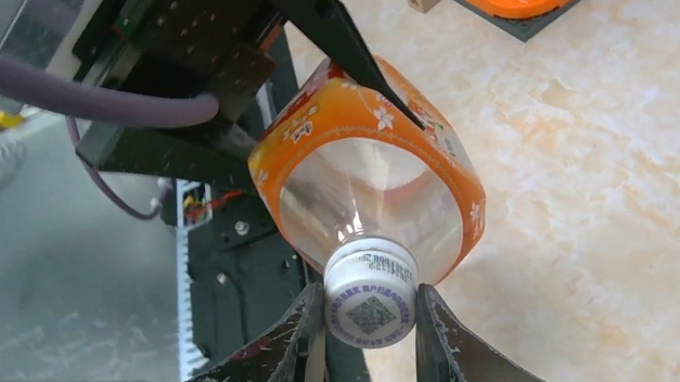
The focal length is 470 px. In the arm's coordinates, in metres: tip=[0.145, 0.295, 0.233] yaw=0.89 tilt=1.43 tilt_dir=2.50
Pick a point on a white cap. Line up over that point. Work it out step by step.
White cap: pixel (371, 269)
Where the gripper would land: (373, 296)
Gap right in the image: about 0.002 m
Gap up in the image: about 0.003 m
Image right, in the arm's axes = (cos(yaw), sin(yaw)) = (cos(0.89), sin(0.89)) = (0.629, 0.777)
Image up, in the arm's axes = (-sin(yaw), cos(yaw)) = (-0.777, 0.629)
Move = gap right * image right + gap up * image up = 0.002 * (0.629, 0.777) + 0.003 * (-0.777, 0.629) = (-0.001, 0.003) m
Goal = tip + move = (0.145, 0.295) + (-0.001, 0.003) = (0.144, 0.298) m
Length of the move = sqrt((-0.001)^2 + 0.003^2) = 0.003 m
Lined up already (within 0.02 m)? 0.003 < 0.02, so yes
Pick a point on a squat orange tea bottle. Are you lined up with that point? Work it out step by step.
Squat orange tea bottle: pixel (368, 185)
Where the gripper would land: (373, 296)
Gap right in the image: about -0.002 m
Gap up in the image: about 0.044 m
Image right, in the arm's axes = (cos(yaw), sin(yaw)) = (cos(0.89), sin(0.89)) = (0.629, 0.777)
Image up, in the arm's axes = (-sin(yaw), cos(yaw)) = (-0.777, 0.629)
Move = gap right * image right + gap up * image up = -0.002 * (0.629, 0.777) + 0.044 * (-0.777, 0.629) = (-0.035, 0.026) m
Goal = tip + move = (0.145, 0.295) + (-0.035, 0.026) = (0.110, 0.321) m
Length of the move = sqrt((-0.035)^2 + 0.026^2) = 0.044 m
Lined up (within 0.02 m)? 0.044 >= 0.02, so no
